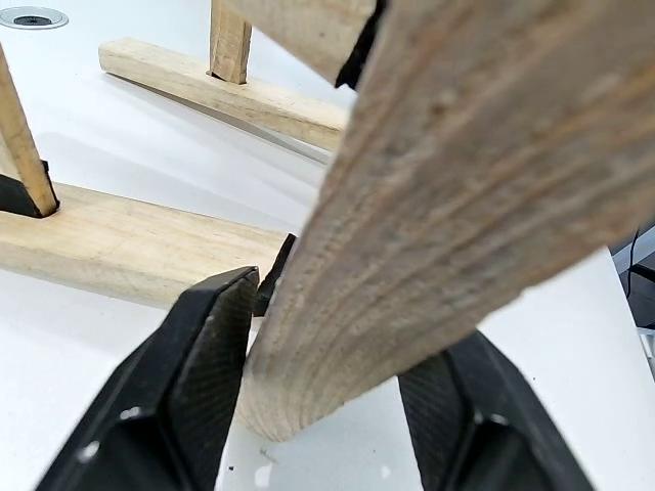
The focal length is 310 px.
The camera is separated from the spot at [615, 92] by 69 mm.
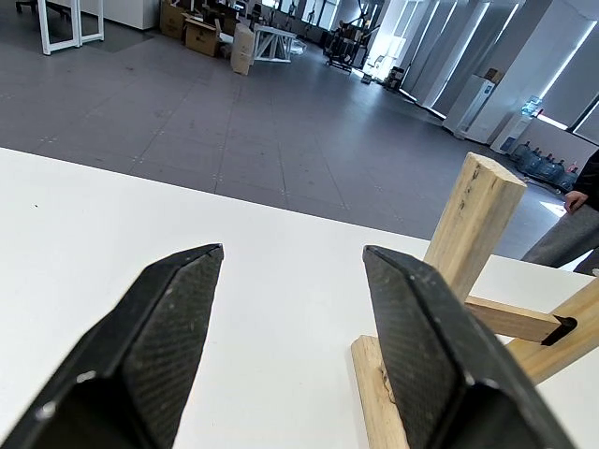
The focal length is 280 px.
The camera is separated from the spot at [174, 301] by 68 mm.
